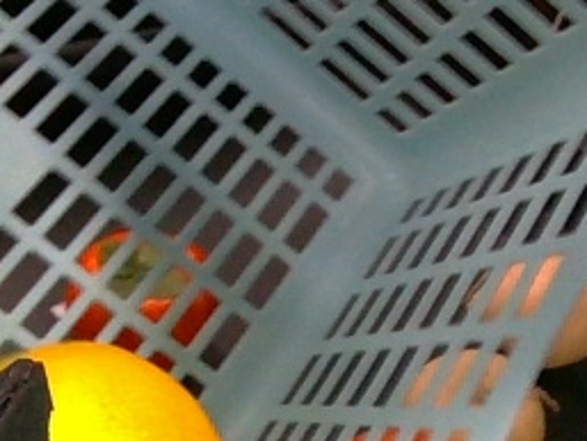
For the spot at 547,119 versus the spot at 435,167, closer to the camera is the spot at 547,119.
Of the spot at 496,124 and the spot at 62,433, the more distant from the viewpoint is the spot at 496,124.
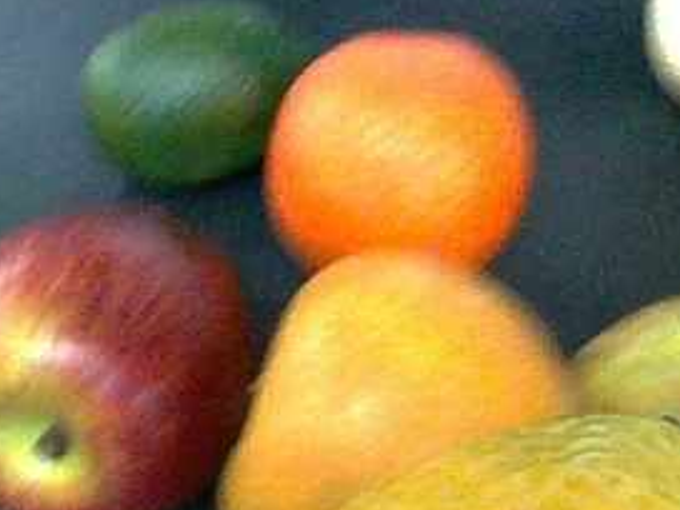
For the spot at 496,448 versus the spot at 601,348, closer to the camera is the spot at 496,448.
Of the spot at 88,76 and the spot at 463,336, the more distant from the viewpoint is the spot at 88,76.
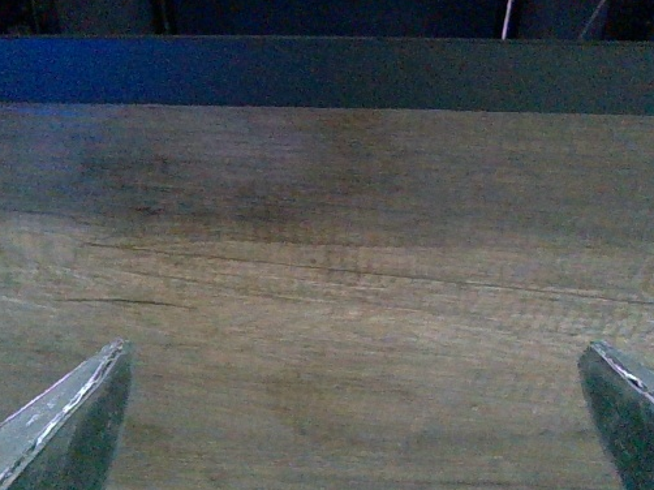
For the spot at 377,454 versus the spot at 190,121, closer to the camera is the spot at 190,121.
Of the spot at 20,422 and the spot at 356,477, the more distant from the viewpoint is the spot at 356,477.
